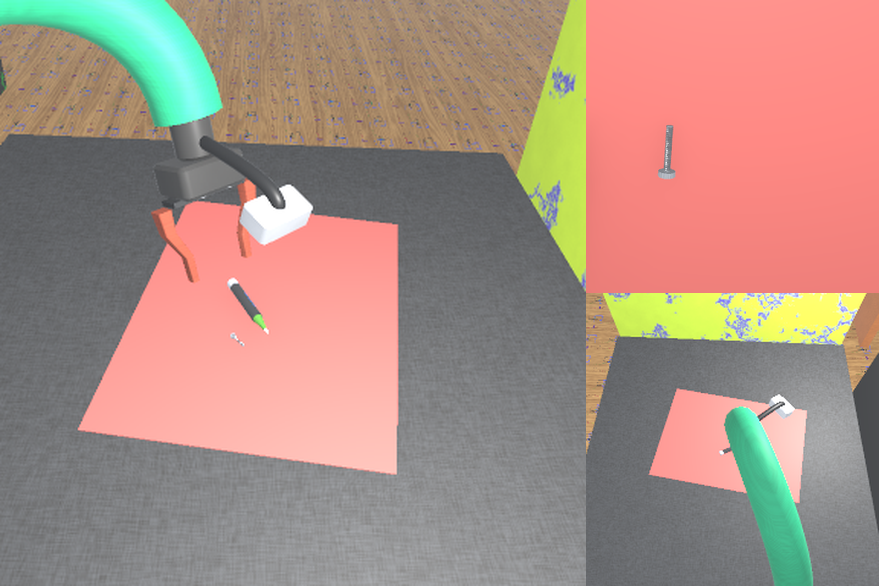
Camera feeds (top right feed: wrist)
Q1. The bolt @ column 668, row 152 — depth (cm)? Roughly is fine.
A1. Roughly 20 cm.

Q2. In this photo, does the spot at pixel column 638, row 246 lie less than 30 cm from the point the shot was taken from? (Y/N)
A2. Y.

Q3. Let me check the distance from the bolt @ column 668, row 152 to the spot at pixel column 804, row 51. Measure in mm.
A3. Roughly 67 mm.

